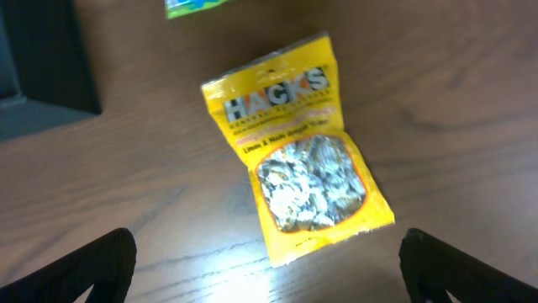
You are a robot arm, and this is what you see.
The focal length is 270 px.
[request] need to line up on the yellow packet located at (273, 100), how much each way
(Unit: mm) Roughly is fine. Leave out the unit. Count right and down as positive.
[reply] (+5, -15)
[request] How far must you still advance to be level with the yellow packet in mm? Roughly is fine. Leave out the unit.
[reply] 150
